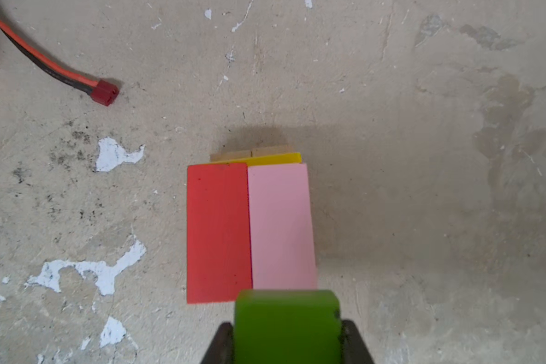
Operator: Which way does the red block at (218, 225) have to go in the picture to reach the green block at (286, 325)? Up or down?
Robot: down
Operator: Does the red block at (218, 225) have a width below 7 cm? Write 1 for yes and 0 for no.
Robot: 1
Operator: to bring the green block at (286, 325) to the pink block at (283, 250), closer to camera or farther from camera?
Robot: farther
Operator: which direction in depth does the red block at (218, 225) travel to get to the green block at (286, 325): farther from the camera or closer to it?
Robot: closer
